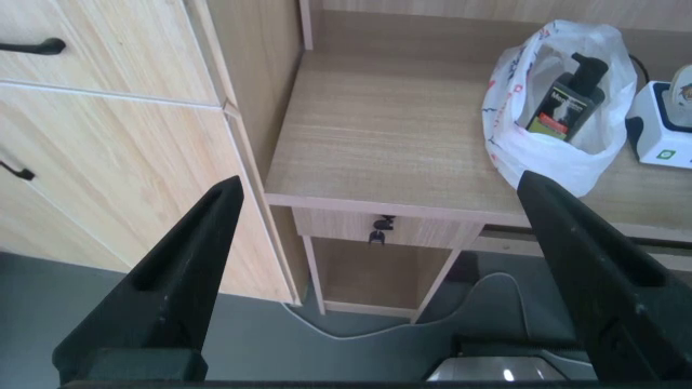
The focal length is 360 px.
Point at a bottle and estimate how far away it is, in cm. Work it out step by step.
Position in the image: (573, 98)
Opposite edges: (552, 86), (591, 113)
Size in the image = √((591 - 552)² + (113 - 86)²) = 47 px
Physical size ≈ 5.8 cm
Depth = focal length · physical size / size in the image = 360 · 5.8 / 47 = 44.4 cm
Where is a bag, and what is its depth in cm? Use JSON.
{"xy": [573, 162], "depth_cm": 40.2}
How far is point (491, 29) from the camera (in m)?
0.678
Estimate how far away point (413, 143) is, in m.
0.515
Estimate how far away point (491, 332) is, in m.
1.017
